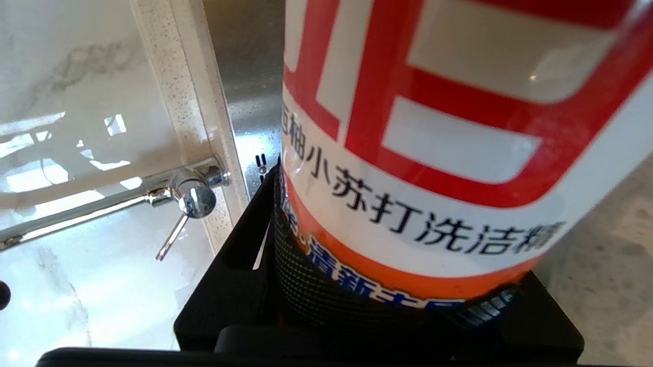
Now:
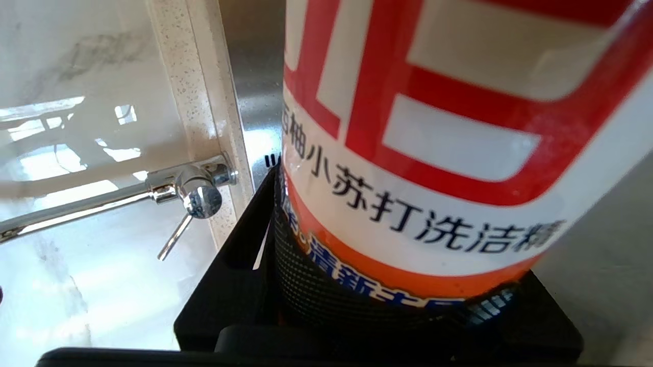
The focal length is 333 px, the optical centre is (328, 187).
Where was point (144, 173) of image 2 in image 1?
[135, 180]
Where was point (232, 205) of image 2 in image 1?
[226, 206]
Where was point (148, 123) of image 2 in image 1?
[141, 129]
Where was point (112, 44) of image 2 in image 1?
[102, 54]
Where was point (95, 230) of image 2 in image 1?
[92, 236]
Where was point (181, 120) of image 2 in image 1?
[173, 125]
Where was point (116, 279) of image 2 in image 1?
[115, 284]
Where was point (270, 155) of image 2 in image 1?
[261, 154]
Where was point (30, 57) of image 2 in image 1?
[23, 70]
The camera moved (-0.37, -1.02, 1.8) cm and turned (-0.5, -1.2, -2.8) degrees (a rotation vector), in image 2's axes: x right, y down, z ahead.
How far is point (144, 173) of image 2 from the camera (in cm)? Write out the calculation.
In image 1: (135, 180)
Lens distortion: small
With the camera's turn undone = (135, 180) rotated by (0.5, 1.2, 2.8) degrees = (145, 168)
Parallax in y = 168 - 173 = -5 px, too small to triangulate
Depth ≈ 48.0 cm
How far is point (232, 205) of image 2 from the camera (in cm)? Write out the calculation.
In image 1: (226, 206)
Lens distortion: small
With the camera's turn undone = (226, 206) rotated by (0.5, 1.2, 2.8) degrees = (233, 198)
Parallax in y = 198 - 205 = -7 px, too small to triangulate
Depth ≈ 54.9 cm
